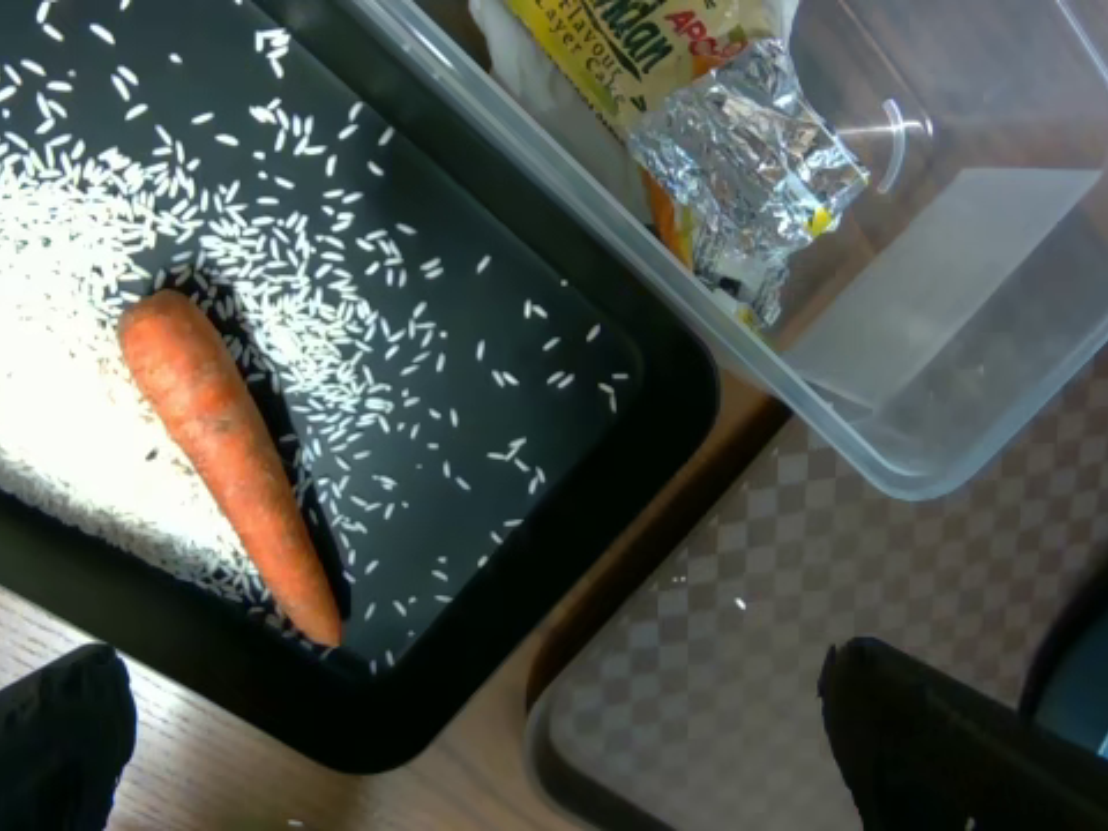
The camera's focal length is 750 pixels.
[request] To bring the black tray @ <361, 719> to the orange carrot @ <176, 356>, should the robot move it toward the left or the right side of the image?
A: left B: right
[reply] A: left
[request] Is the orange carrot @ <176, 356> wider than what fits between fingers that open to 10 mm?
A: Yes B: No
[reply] A: Yes
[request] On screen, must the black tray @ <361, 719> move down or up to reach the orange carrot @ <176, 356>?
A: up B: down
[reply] A: up
